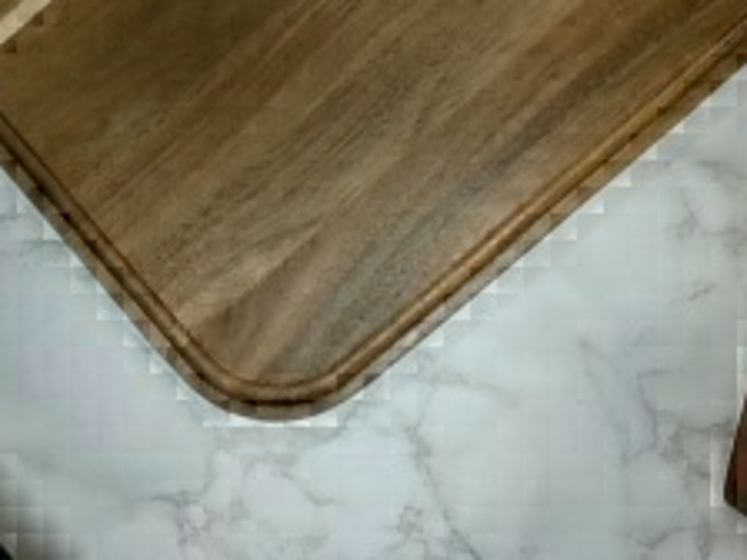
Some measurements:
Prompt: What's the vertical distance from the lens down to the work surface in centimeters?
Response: Approximately 46.6 cm.

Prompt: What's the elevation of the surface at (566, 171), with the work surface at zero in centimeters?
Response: Approximately 1.5 cm.

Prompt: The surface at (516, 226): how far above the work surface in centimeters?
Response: Approximately 1.6 cm.

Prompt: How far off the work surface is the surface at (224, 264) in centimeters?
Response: Approximately 1.6 cm.

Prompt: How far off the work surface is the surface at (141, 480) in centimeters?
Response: Approximately 0.0 cm.

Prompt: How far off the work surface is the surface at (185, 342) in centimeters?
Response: Approximately 1.6 cm.

